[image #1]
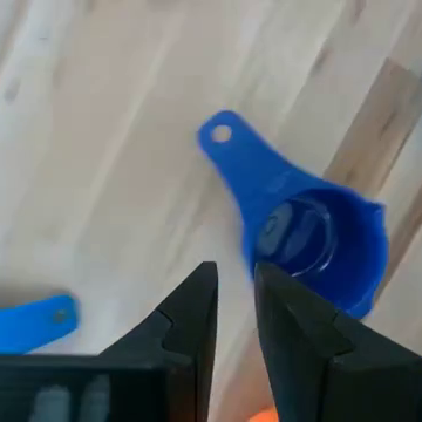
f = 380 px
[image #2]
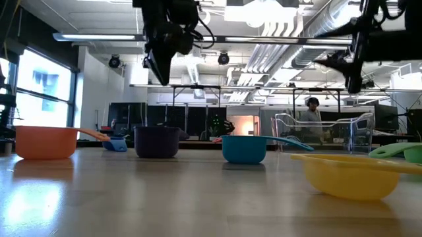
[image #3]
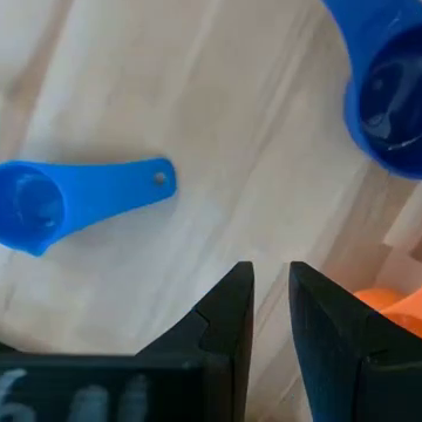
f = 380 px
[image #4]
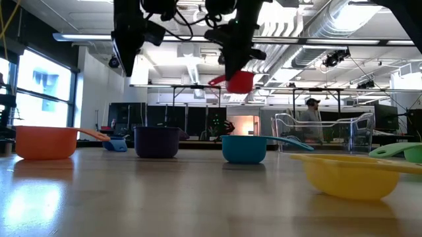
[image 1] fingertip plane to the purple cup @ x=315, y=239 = 156 mm
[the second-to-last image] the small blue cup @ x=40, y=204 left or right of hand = left
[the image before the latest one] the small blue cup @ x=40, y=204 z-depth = 276 mm
